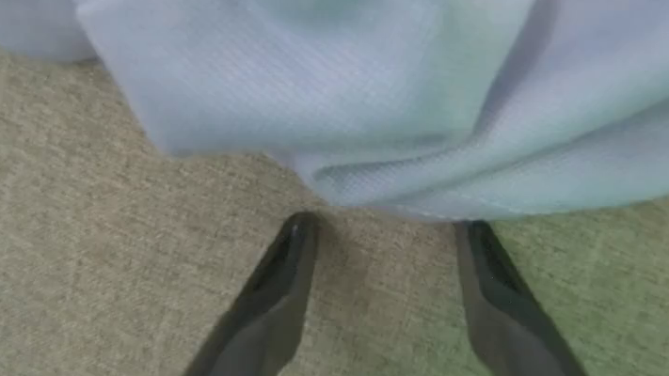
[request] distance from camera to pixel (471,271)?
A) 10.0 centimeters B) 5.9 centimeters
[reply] A)
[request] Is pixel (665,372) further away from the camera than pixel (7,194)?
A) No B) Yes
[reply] A)
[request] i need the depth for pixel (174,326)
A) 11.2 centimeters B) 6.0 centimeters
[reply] A)
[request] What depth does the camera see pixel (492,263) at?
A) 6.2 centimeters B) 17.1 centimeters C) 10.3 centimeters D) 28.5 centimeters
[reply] C)
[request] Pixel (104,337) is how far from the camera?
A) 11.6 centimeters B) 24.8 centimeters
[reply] A)
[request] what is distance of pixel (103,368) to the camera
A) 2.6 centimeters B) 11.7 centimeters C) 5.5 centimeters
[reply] B)
